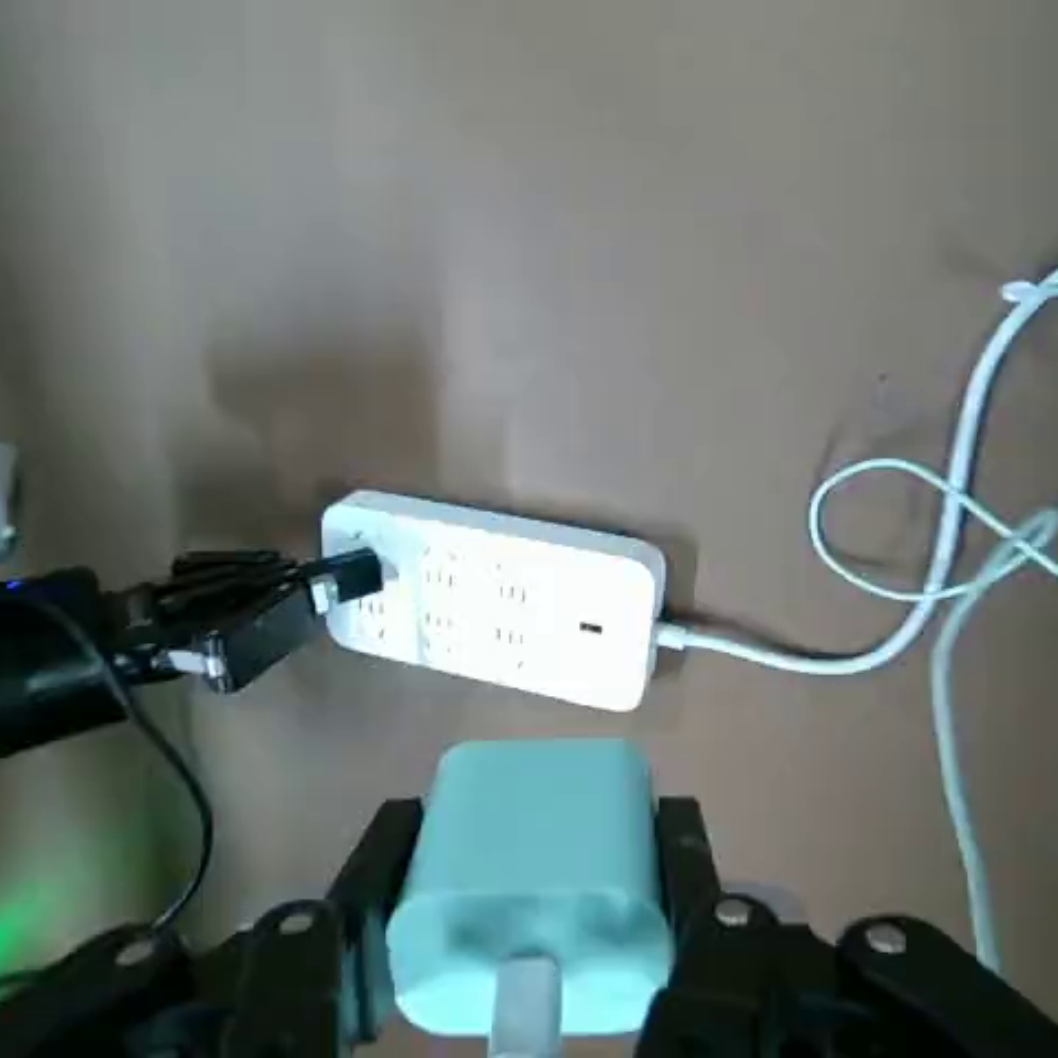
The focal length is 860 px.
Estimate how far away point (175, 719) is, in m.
0.575
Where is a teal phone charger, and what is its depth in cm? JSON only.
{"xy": [534, 871], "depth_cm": 12.9}
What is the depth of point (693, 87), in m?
0.358
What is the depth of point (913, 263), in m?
0.359
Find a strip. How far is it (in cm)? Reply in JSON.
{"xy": [499, 598], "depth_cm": 43.8}
